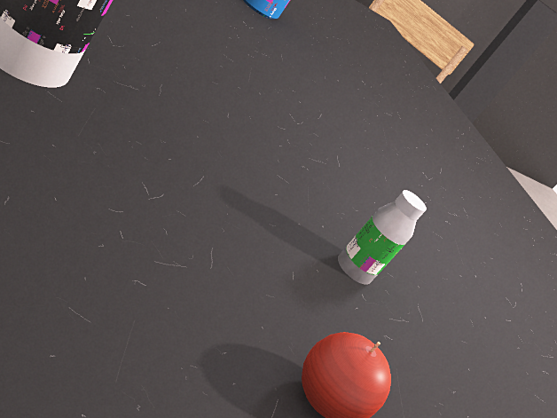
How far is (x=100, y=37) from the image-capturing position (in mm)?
842

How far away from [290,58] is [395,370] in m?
0.660

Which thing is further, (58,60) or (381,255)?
(381,255)

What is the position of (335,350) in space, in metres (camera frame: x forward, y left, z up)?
(0.545, -0.043, -0.106)

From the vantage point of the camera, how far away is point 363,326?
0.702 m

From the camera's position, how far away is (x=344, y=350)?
1.785ft

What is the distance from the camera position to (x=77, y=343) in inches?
19.02

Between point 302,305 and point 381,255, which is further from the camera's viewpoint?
point 381,255

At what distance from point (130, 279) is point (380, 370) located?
7.90 inches

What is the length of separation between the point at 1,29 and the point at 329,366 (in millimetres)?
414

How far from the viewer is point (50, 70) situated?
0.685m

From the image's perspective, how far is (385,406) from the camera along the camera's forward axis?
0.624m

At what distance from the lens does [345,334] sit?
1.849 feet

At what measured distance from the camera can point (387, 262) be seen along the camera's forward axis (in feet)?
2.473

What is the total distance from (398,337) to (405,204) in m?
0.133

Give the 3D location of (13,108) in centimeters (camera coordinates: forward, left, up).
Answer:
(64.0, 22.7, 8.6)
